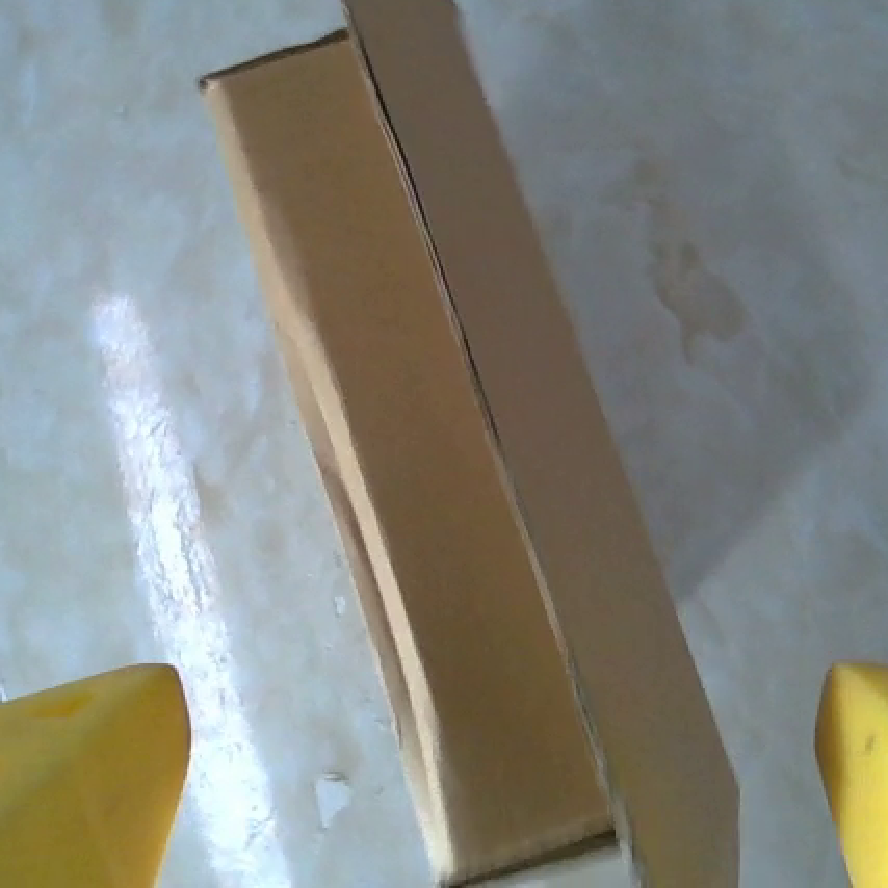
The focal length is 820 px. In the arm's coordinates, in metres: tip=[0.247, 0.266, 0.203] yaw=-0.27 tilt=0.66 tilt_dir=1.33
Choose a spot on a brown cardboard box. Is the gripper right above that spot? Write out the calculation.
Brown cardboard box: pixel (556, 730)
Going straight down, the gripper lands at: (509, 667)
Offset right in the picture ≈ 0.007 m
Offset up in the picture ≈ -0.010 m
Picture right, in the arm's axes = (cos(yaw), sin(yaw)) = (cos(-0.27), sin(-0.27)) = (0.964, -0.267)
Picture up, in the arm's axes = (-sin(yaw), cos(yaw)) = (0.267, 0.964)
Move = offset right * picture right + offset up * picture up = 0.007 * (0.964, -0.267) + (-0.010) * (0.267, 0.964) = (0.004, -0.012) m
Target = tip + move = (0.247, 0.266) + (0.004, -0.012) = (0.251, 0.254) m
Length of the move = sqrt(0.004^2 + (-0.012)^2) = 0.013 m
Lined up (within 0.02 m)? 0.013 < 0.02, so yes
